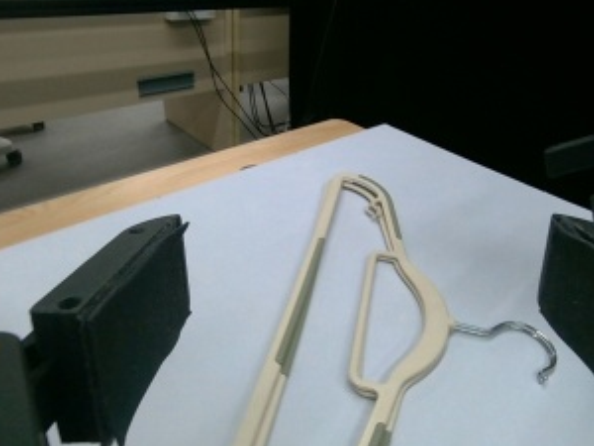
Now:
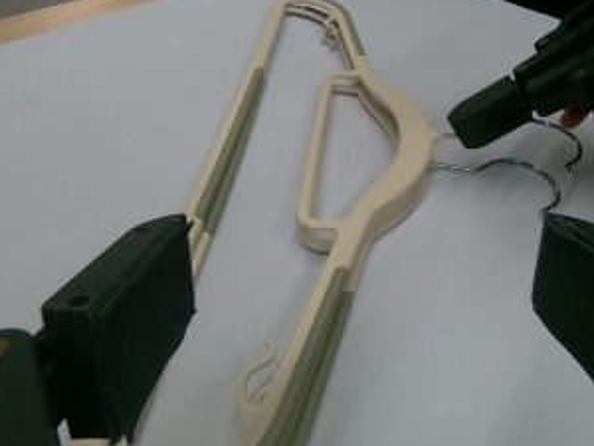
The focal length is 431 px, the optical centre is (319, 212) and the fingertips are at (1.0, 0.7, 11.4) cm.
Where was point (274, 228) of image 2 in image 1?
[332, 374]
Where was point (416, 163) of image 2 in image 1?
[438, 342]
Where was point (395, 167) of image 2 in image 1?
[423, 336]
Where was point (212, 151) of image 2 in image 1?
[286, 307]
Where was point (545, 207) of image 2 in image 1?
[542, 369]
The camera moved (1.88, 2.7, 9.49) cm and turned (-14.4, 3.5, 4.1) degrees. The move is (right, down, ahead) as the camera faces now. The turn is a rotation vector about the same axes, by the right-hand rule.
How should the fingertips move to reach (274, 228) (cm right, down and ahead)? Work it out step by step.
Match in image 1: (332, 374)
Lens distortion: small
With the camera's turn undone = (332, 374) rotated by (14.4, -3.5, -4.1) degrees = (313, 258)
Shift in x = 313 - 274 = 39 px
Pixels from centre = 313 - 319 = -6 px
Depth = (focal length · move right - pixels from centre · move ahead) / shift = (431 · 1.88 - (-6) · 9.49) / 39 = (810.28 - (-56.94)) / 39 = 867.22 / 39 = 22.2 cm
Right of the camera = (x - centre x) · depth / focal length = (274 - 319) · 22.2 / 431 = -2.3 cm
Down from the camera = (y - centre y) · depth / focal length = (228 - 212) · 22.2 / 431 = 0.8 cm
From the fingertips = (right, down, depth) - fingertips = (-2.3, 0.8, 22.2) - (1.0, 0.7, 11.4) = (-3.3, 0.1, 10.8) cm
Between the fingers? no
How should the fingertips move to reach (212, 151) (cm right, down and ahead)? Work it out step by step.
Match in image 1: (286, 307)
Lens distortion: small
With the camera's turn undone = (286, 307) rotated by (14.4, -3.5, -4.1) degrees = (263, 200)
Shift in x = 263 - 212 = 51 px
Pixels from centre = 263 - 319 = -56 px
Depth = (focal length · move right - pixels from centre · move ahead) / shift = (431 · 1.88 - (-56) · 9.49) / 51 = (810.28 - (-531.44)) / 51 = 1341.72 / 51 = 26.3 cm
Right of the camera = (x - centre x) · depth / focal length = (212 - 319) · 26.3 / 431 = -6.5 cm
Down from the camera = (y - centre y) · depth / focal length = (151 - 212) · 26.3 / 431 = -3.7 cm
From the fingertips = (right, down, depth) - fingertips = (-6.5, -3.7, 26.3) - (1.0, 0.7, 11.4) = (-7.5, -4.4, 14.9) cm
Between the fingers? no
